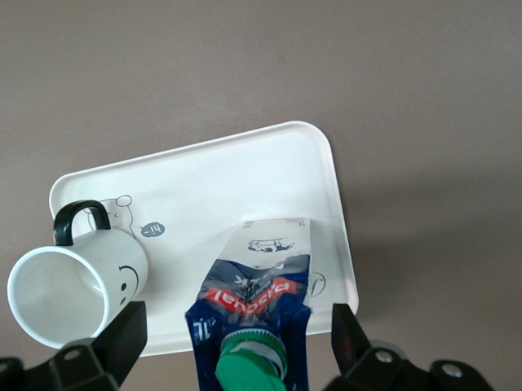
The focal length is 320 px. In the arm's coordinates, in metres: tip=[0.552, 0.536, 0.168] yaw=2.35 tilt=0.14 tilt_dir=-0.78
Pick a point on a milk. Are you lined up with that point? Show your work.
Milk: at (257, 302)
Where the gripper would land: (242, 311)
Offset right in the picture ≈ 0.009 m
Offset up in the picture ≈ 0.009 m
Picture right, in the arm's axes = (cos(yaw), sin(yaw)) = (cos(2.35), sin(2.35)) = (-0.703, 0.711)
Picture up, in the arm's axes = (-sin(yaw), cos(yaw)) = (-0.711, -0.703)
Move = offset right · picture right + offset up · picture up = 0.009 · (-0.703, 0.711) + 0.009 · (-0.711, -0.703) = (-0.013, 0.000) m
Goal = tip + move = (0.552, 0.536) + (-0.013, 0.000) = (0.539, 0.536) m
Length of the move = √((-0.013)² + 0.000²) = 0.013 m
Lined up (within 0.02 m)? 0.013 < 0.02, so yes
